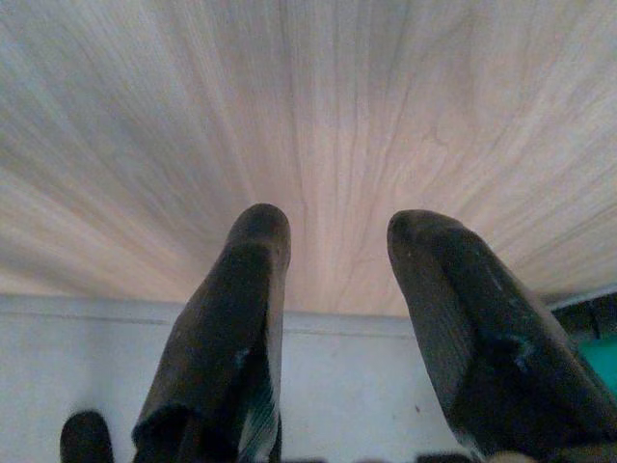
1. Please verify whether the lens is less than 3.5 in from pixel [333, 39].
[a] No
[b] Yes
[a]
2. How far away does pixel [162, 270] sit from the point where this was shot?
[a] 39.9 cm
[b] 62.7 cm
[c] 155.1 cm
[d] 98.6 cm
[a]
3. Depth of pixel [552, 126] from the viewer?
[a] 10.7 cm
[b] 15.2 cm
[b]
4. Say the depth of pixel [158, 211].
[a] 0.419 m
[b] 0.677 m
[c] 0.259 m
[c]
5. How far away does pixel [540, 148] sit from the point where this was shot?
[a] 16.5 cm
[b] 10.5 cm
[a]
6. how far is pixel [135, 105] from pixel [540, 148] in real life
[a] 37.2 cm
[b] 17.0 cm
[b]
